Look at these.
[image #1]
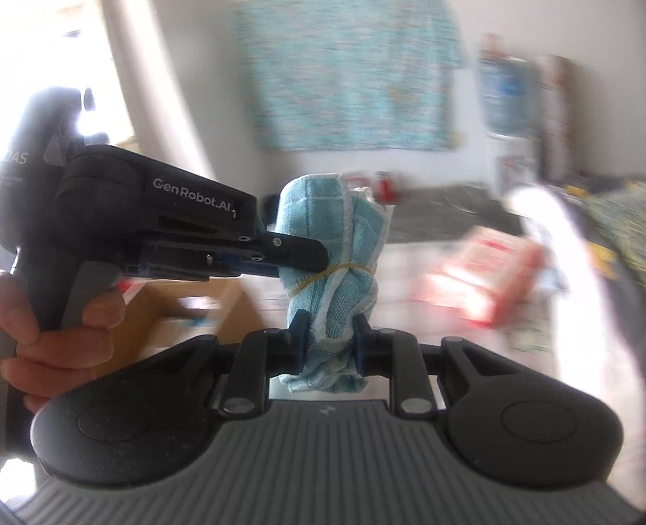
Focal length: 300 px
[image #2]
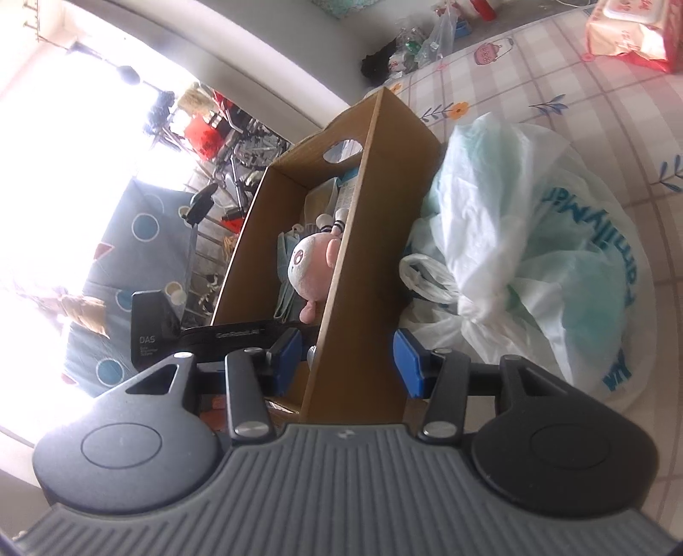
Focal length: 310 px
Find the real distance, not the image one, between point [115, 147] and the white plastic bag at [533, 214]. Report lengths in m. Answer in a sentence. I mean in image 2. The distance separating point [115, 147] and the white plastic bag at [533, 214] is roughly 3.079 m.
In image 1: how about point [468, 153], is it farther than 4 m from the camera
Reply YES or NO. NO.
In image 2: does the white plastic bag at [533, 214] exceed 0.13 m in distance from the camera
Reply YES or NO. YES.
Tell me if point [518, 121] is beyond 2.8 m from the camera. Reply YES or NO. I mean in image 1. NO.
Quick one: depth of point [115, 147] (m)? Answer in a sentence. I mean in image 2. The depth at point [115, 147] is 2.153 m.
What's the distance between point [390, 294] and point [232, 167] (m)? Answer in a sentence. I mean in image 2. The vector from point [390, 294] to point [232, 167] has a length of 2.142 m.
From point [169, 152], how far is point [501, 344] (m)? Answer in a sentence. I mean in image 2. The distance separating point [169, 152] and point [501, 344] is roughly 3.117 m.
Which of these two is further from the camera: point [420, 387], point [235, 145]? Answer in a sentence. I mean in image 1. From the camera's viewpoint, the farther of point [420, 387] and point [235, 145] is point [235, 145].
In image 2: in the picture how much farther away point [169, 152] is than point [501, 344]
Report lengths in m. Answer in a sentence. Behind point [501, 344], at a greater camera distance, sits point [169, 152], by 2.356 m.
